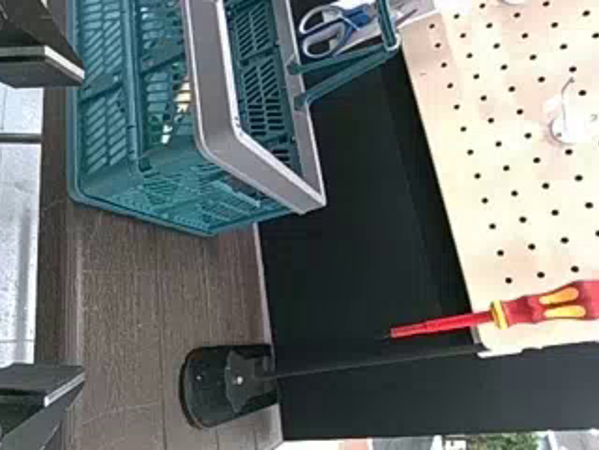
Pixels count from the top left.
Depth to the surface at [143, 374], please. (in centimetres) 34.4
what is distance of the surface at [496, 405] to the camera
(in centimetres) 45.1
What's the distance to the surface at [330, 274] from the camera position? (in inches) 21.2
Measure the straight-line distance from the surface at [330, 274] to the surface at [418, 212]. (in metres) 0.136
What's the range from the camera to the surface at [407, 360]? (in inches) 19.1
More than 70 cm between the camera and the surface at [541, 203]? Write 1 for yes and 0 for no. 0
